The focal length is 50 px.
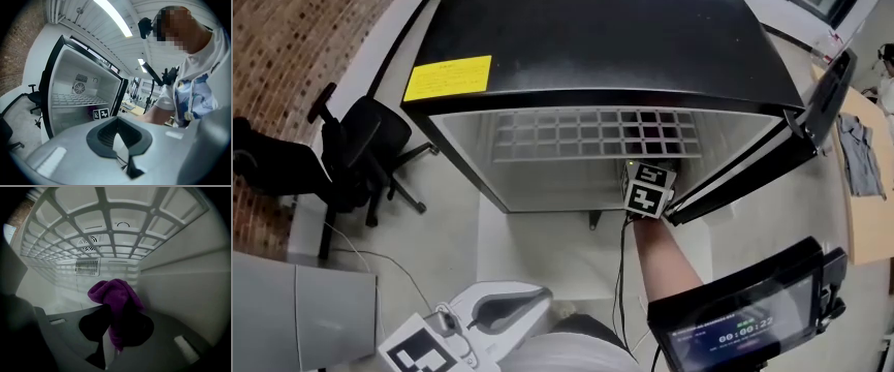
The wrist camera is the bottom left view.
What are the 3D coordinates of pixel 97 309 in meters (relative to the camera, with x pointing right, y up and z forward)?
(-0.028, -0.043, 0.068)

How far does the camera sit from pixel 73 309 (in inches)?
6.39

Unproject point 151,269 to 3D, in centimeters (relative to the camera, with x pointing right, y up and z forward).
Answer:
(6.4, 1.7, 8.9)

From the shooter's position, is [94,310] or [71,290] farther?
[71,290]

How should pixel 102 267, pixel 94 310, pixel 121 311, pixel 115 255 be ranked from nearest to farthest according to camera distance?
pixel 94 310 → pixel 121 311 → pixel 115 255 → pixel 102 267

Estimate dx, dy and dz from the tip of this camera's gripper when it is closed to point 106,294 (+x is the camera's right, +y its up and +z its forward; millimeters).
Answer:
(-12, 24, -13)

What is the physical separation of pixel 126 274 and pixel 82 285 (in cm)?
14.7

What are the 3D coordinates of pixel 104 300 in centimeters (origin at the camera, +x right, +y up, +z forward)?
(-2.4, -4.1, 9.5)

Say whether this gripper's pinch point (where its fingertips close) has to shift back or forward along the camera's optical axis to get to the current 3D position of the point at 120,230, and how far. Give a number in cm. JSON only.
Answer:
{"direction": "back", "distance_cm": 6.2}

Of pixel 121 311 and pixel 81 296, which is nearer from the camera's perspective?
pixel 121 311

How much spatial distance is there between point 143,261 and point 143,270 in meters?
0.021

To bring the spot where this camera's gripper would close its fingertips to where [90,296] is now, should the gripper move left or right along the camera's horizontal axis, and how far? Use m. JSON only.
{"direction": "left", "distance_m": 0.045}

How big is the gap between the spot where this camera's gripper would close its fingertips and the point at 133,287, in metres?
0.075

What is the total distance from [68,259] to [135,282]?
259 millimetres

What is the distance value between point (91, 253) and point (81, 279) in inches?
4.12

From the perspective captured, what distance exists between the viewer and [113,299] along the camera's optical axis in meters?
0.088

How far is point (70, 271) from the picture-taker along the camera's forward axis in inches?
6.53

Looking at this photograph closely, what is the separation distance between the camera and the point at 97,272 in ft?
0.529

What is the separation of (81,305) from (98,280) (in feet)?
0.374

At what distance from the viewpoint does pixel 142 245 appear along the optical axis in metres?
0.072

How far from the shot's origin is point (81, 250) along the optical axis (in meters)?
0.092

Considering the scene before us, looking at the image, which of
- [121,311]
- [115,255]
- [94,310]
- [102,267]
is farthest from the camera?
[102,267]

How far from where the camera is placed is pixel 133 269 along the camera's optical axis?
0.497 feet

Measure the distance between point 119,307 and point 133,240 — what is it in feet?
0.632

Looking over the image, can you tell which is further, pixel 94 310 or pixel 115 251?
pixel 115 251

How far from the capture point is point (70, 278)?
166 millimetres

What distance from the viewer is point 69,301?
6.47 inches
